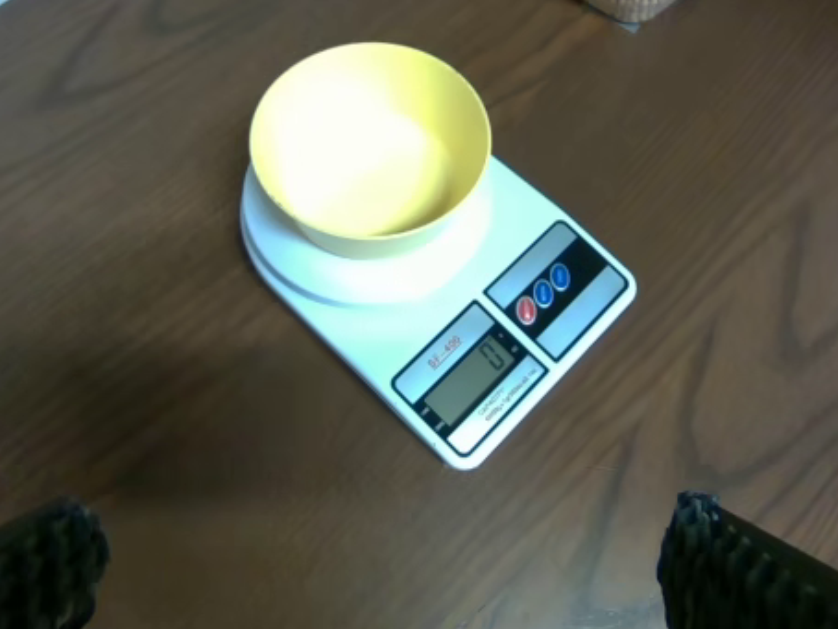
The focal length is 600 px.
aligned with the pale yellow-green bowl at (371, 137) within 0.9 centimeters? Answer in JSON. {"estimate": false}
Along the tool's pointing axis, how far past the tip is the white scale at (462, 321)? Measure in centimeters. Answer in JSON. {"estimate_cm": 22.0}
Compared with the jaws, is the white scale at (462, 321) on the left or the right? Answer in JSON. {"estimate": "right"}
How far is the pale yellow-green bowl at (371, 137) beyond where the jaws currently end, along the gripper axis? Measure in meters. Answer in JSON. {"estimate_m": 0.274}
